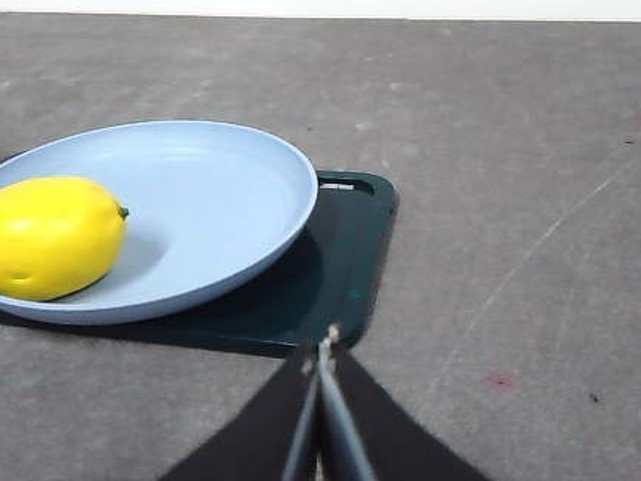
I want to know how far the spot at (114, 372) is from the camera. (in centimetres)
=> 30.0cm
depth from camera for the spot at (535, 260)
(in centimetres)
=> 35.8cm
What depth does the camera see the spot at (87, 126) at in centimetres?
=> 52.1cm
